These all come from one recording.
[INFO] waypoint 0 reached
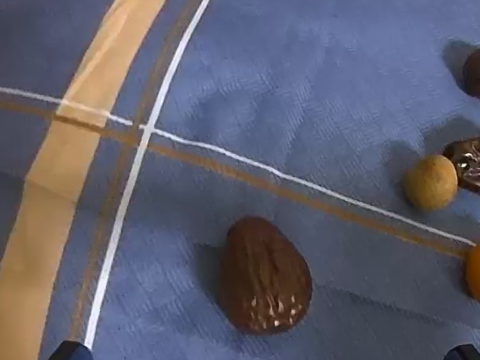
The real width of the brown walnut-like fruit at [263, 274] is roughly 3.5cm.
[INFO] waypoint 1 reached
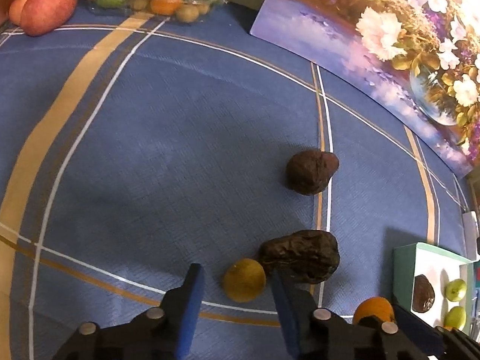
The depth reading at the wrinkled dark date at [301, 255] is 13.8cm.
